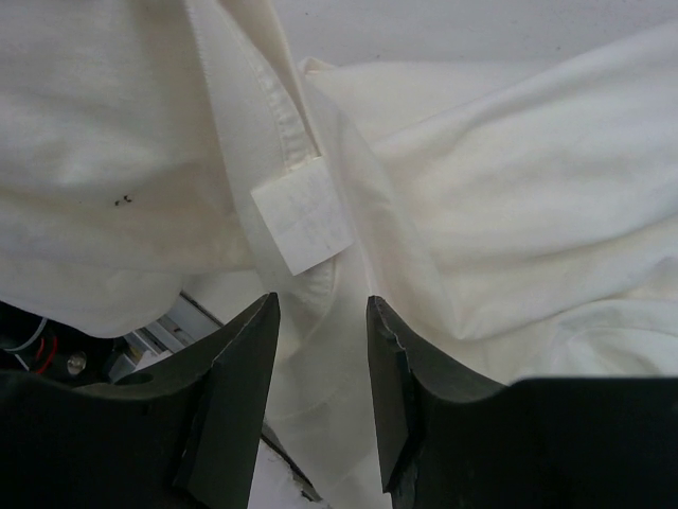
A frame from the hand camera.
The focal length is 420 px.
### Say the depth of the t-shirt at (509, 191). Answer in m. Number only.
0.248

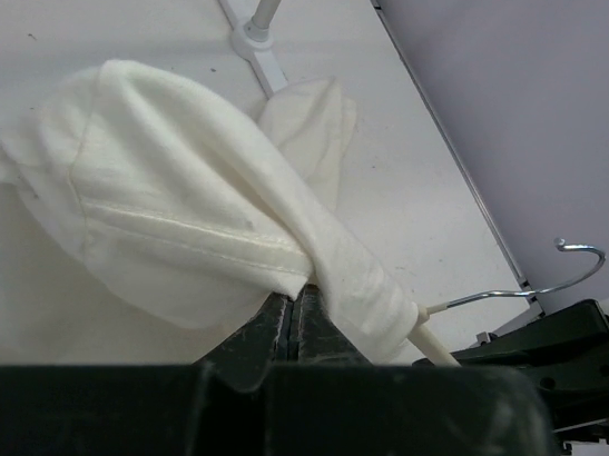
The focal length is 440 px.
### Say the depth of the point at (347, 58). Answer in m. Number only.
0.749

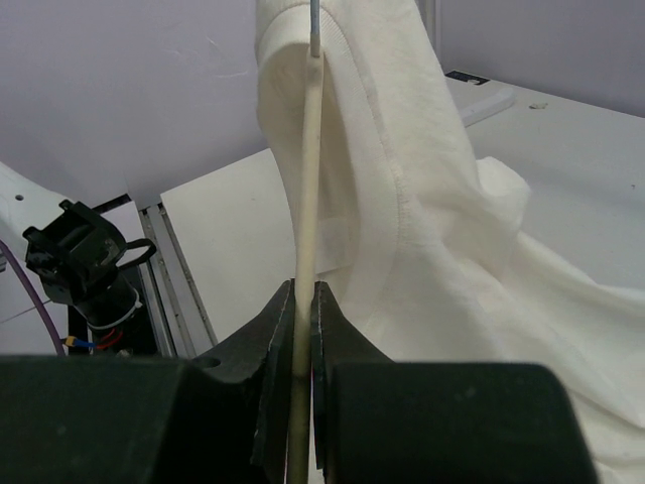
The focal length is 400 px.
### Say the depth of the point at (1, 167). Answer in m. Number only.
0.389

